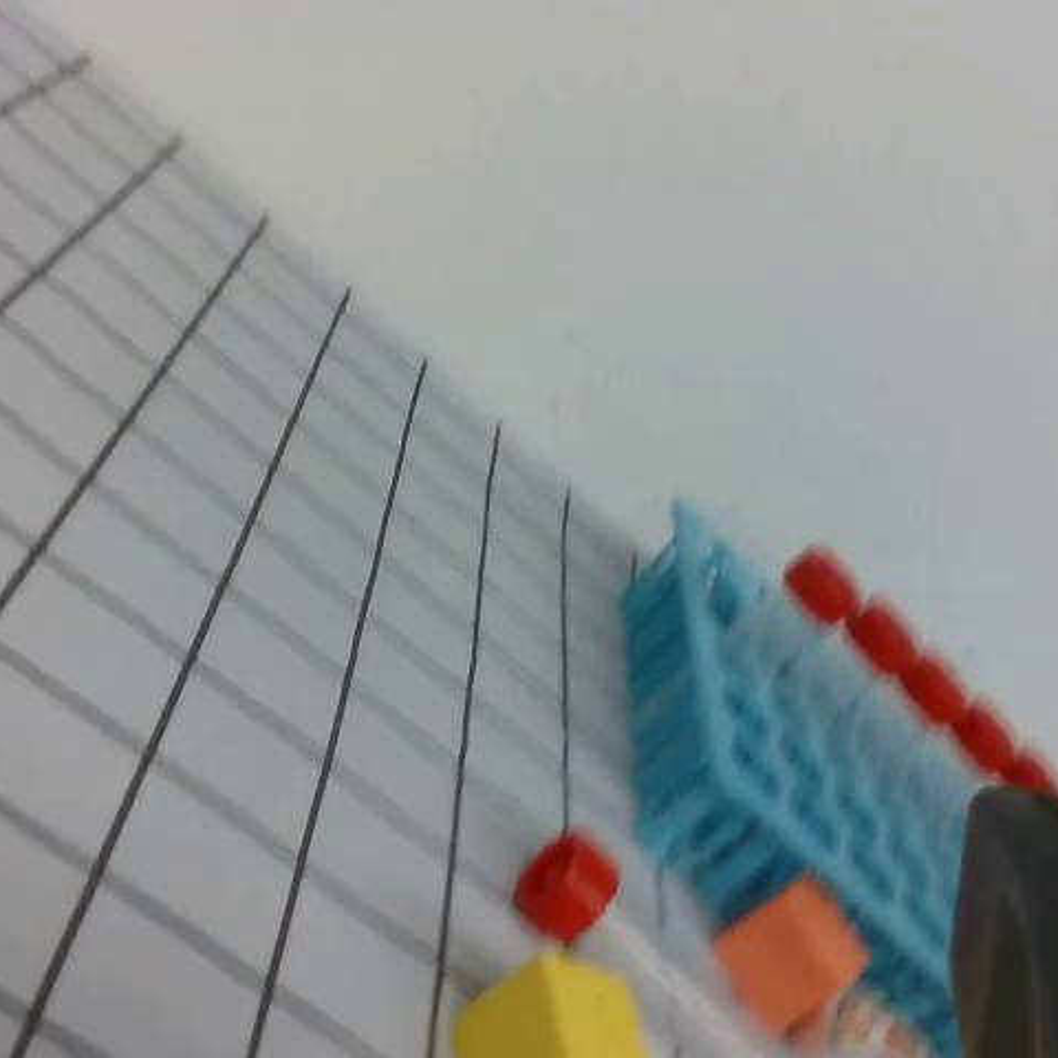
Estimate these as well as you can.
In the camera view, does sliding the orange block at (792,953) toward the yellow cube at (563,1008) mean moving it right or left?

left

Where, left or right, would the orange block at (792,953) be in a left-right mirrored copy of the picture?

left

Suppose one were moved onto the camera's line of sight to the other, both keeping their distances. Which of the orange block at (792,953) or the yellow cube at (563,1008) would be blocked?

the orange block

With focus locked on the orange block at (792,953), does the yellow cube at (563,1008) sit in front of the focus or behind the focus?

in front of the focus

